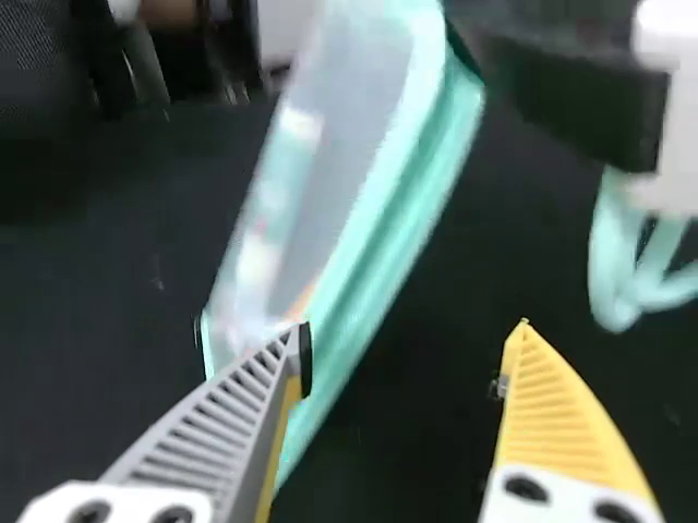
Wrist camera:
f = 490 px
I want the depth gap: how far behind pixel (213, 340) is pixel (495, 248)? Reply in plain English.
Pixel (495, 248) sits 0.083 meters further back.

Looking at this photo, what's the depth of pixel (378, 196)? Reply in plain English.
0.148 meters, roughly.

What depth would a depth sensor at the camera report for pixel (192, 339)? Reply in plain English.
Its depth is about 0.306 meters.

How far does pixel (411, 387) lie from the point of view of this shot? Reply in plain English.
Its depth is about 0.290 meters.

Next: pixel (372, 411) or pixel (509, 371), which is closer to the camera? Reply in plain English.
Pixel (509, 371) is nearer.

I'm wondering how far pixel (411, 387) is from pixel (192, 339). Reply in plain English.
About 0.136 meters, straight-line.

